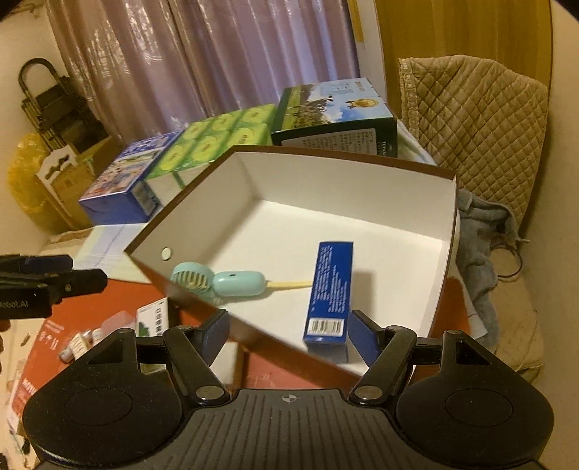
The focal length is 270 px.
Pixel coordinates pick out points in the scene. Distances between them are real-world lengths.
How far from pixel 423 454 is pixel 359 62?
142.6 cm

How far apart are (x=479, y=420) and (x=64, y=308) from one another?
66.3 cm

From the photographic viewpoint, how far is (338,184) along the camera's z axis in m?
0.367

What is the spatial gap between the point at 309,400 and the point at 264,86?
1540mm

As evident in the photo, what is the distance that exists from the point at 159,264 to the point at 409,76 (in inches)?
23.02

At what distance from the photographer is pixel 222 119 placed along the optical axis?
0.594 meters

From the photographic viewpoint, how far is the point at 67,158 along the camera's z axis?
1.174 m

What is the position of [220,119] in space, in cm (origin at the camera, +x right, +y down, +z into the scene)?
(-17.0, -32.6, 60.3)

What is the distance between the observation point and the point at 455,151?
0.519 metres

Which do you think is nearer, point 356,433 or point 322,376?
point 356,433

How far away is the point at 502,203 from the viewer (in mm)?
541

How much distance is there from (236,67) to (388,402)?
1572 millimetres

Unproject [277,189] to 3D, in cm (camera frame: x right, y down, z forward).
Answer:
(-1.8, -10.0, 44.3)

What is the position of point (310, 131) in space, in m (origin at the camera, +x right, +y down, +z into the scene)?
(0.034, -0.183, 0.390)

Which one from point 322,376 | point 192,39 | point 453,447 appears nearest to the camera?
point 453,447

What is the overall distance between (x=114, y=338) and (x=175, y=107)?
174.6cm

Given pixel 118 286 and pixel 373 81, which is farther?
pixel 373 81

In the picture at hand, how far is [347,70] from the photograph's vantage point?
1144 millimetres

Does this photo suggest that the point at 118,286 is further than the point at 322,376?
Yes

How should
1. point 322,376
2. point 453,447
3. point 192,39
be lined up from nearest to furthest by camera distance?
1. point 453,447
2. point 322,376
3. point 192,39

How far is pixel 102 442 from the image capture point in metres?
0.033

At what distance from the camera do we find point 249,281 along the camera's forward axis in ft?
1.098

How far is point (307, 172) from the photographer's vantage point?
0.380 metres
